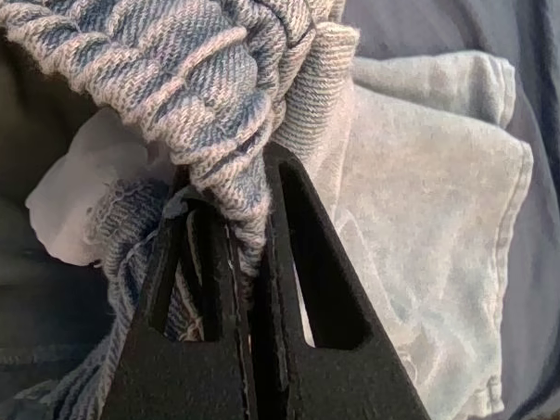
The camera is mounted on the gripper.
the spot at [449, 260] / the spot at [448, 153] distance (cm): 7.3
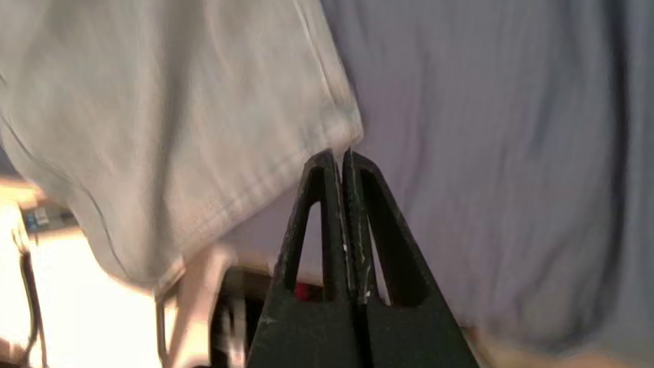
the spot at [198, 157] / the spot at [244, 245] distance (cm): 7.2
